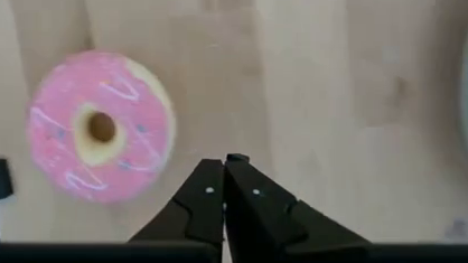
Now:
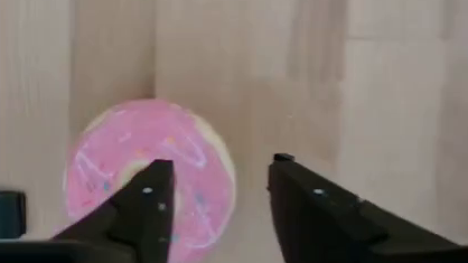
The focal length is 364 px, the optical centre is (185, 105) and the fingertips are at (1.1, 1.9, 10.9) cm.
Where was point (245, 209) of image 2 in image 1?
[187, 131]
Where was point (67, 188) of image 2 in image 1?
[30, 141]
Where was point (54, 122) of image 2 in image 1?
[16, 91]
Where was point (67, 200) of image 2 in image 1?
[33, 151]
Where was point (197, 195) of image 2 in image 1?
[137, 125]
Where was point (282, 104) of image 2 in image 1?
[204, 35]
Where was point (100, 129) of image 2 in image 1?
[48, 85]
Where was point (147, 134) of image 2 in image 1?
[86, 81]
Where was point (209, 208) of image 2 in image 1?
[150, 134]
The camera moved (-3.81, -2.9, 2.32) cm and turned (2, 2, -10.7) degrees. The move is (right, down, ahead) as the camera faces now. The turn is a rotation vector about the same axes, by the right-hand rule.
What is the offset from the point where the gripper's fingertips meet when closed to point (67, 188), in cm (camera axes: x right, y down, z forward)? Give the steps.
Match in image 1: (30, 141)
Lens distortion: small
Corrected for the turn = (30, 141) rotated by (-2, -2, 10.7) degrees = (9, 123)
Disparity in y = 123 − 188 = -65 px
Pixels from centre = 123 − 105 = 18 px
Depth = (focal length × move down − pixels from centre × move ahead) / disparity = (364 × (-2.9) − 18 × 2.32) / (-65) = (-1055.6 − 41.76) / (-65) = -1097.36 / (-65) = 16.9 cm
Right of the camera = (x − centre x) × depth / focal length = (67 − 185) × 16.9 / 364 = -5.5 cm
Down from the camera = (y − centre y) × depth / focal length = (188 − 105) × 16.9 / 364 = 3.9 cm
Offset = (right, down, depth) − fingertips = (-5.5, 3.9, 16.9) − (1.1, 1.9, 10.9) = (-6.6, 2.0, 6.0) cm
Between the fingers? no
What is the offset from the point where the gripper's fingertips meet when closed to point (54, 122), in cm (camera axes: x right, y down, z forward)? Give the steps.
Match in image 1: (16, 91)
Lens distortion: small
Corrected for the turn = (16, 91) rotated by (-2, -2, 10.7) degrees = (5, 71)
Disparity in y = 71 − 122 = -51 px
Pixels from centre = 71 − 105 = -34 px
Depth = (focal length × move down − pixels from centre × move ahead) / disparity = (364 × (-2.9) − (-34) × 2.32) / (-51) = (-1055.6 − (-78.88)) / (-51) = -976.72 / (-51) = 19.2 cm
Right of the camera = (x − centre x) × depth / focal length = (54 − 185) × 19.2 / 364 = -6.9 cm
Down from the camera = (y − centre y) × depth / focal length = (122 − 105) × 19.2 / 364 = 0.9 cm
Offset = (right, down, depth) − fingertips = (-6.9, 0.9, 19.2) − (1.1, 1.9, 10.9) = (-8.0, -1.0, 8.3) cm
Between the fingers? no
